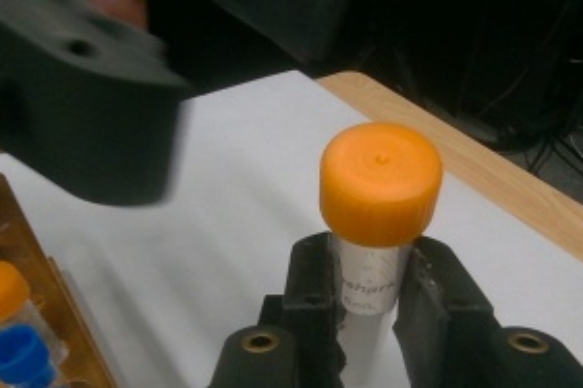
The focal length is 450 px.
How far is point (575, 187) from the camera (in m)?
1.497
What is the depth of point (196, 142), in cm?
44.1
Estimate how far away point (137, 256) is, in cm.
33.3
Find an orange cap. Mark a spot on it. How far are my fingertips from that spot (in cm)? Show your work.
Where the fingertips would meet: pixel (358, 274), depth ≈ 11.2 cm
Orange cap: pixel (380, 160), depth ≈ 6.4 cm
Forward = object depth - fingertip depth = 6.4 - 11.2 = -4.8 cm
Right of the fingertips ≈ -0.1 cm
Down from the fingertips ≈ -1.9 cm
Total distance = sqrt(forward^2 + right^2 + down^2) = sqrt((-4.8)^2 + (-0.1)^2 + (-1.9)^2) = 5.2 cm
